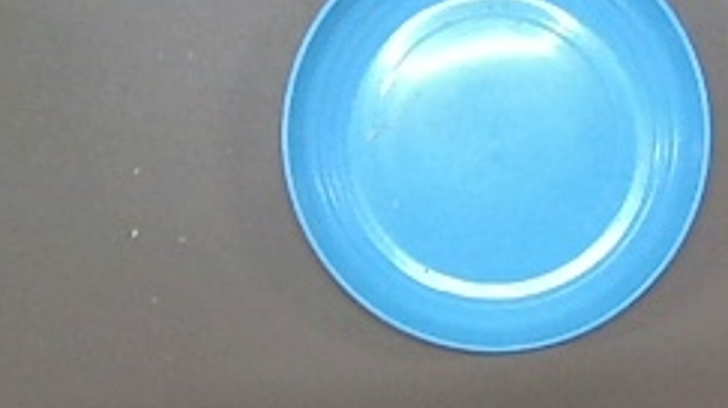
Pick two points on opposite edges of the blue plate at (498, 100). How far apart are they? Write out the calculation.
Real span ≈ 19.8 cm
Edges: (286, 135), (708, 135)
Span in the image = 708 − 286 = 422 px
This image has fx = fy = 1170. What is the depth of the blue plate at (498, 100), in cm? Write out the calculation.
Depth = focal length × real span ÷ span in the image = 1170 × 19.8 ÷ 422 = 54.9 cm
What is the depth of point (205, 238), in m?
0.569
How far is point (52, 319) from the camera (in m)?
0.574
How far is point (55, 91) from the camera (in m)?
0.554
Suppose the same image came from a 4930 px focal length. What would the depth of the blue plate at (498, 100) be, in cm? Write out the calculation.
Depth = focal length × real span ÷ span in the image = 4930 × 19.8 ÷ 422 = 231.3 cm
